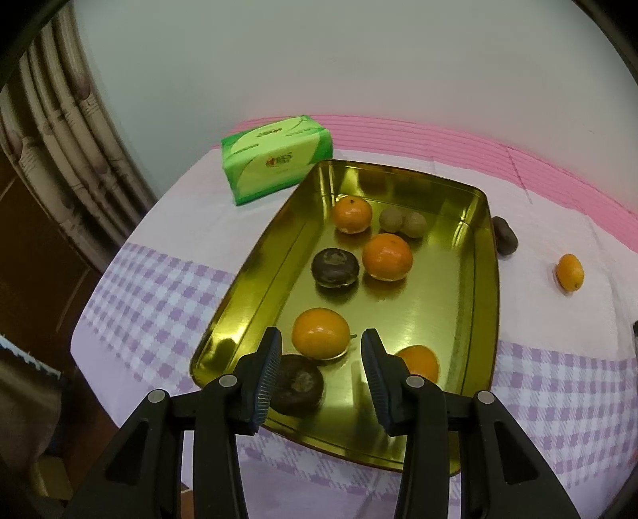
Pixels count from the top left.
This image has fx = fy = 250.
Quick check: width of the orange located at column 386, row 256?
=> Around 39 millimeters across.
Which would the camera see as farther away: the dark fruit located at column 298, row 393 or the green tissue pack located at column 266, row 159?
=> I'd go with the green tissue pack.
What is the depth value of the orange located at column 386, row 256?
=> I'd estimate 181 millimeters.
